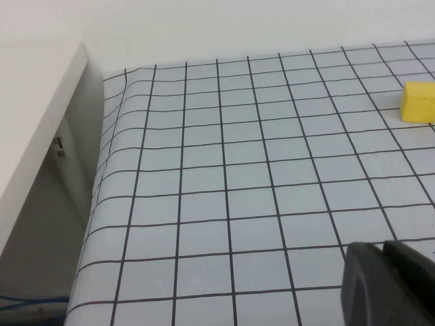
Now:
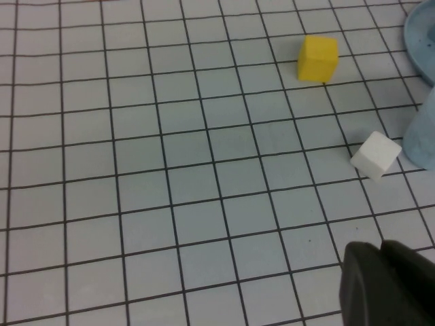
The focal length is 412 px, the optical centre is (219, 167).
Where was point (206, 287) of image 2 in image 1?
[318, 288]
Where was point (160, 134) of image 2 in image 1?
[266, 161]
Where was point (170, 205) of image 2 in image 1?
[277, 215]
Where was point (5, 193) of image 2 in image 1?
[130, 200]
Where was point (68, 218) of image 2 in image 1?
[181, 220]
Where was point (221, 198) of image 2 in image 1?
[330, 211]
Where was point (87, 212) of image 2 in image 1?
[199, 217]
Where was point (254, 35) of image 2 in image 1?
[354, 92]
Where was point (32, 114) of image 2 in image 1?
[158, 147]
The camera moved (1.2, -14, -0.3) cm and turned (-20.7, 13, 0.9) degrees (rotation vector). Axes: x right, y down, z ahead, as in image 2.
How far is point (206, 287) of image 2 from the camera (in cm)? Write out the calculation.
Match in image 1: (318, 288)
Lens distortion: small
With the camera's turn undone = (318, 288) rotated by (20.7, -13, -0.9) degrees = (221, 133)
Parallax in y = 133 - 287 = -154 px
Pixels from centre = 133 - 167 = -34 px
Depth = (focal length × move down - pixels from centre × move ahead) / parallax = (412 × (-14) - (-34) × (-0.3)) / (-154) = (-5768 - 10.2) / (-154) = -5778.2 / (-154) = 37.5 cm
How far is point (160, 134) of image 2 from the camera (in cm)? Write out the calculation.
Match in image 1: (266, 161)
Lens distortion: small
With the camera's turn undone = (266, 161) rotated by (20.7, -13, -0.9) degrees = (170, 4)
Parallax in y = 4 - 134 = -130 px
Pixels from centre = 4 - 167 = -163 px
Depth = (focal length × move down - pixels from centre × move ahead) / parallax = (412 × (-14) - (-163) × (-0.3)) / (-130) = (-5768 - 48.9) / (-130) = -5816.9 / (-130) = 44.7 cm
